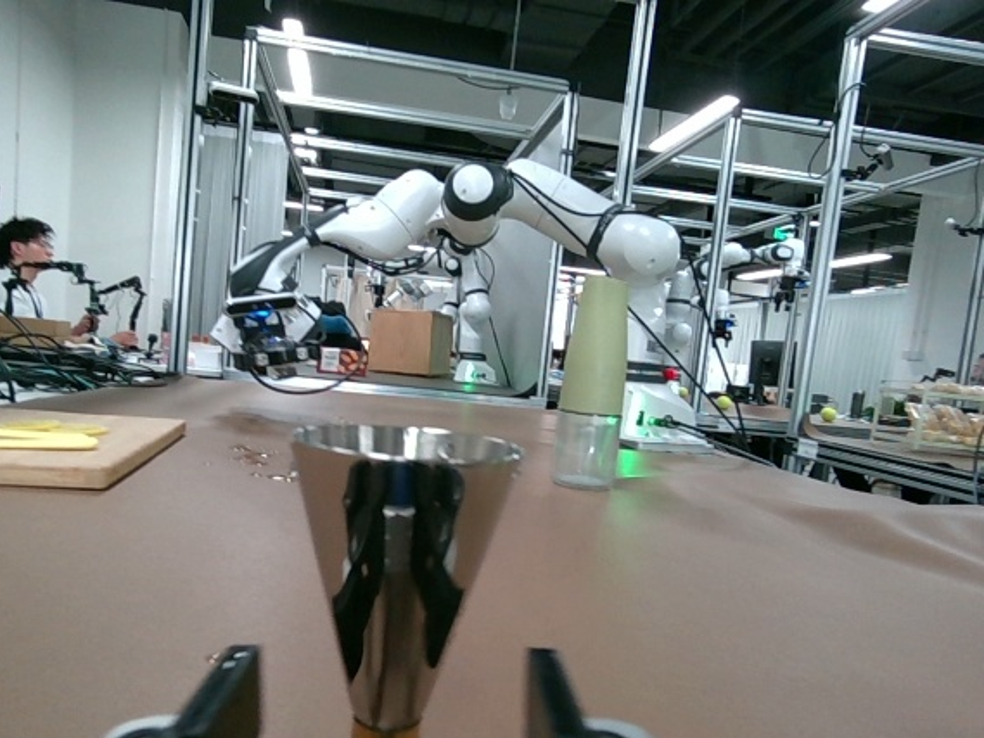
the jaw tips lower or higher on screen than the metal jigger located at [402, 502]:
Lower.
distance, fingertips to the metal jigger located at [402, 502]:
7 centimetres.
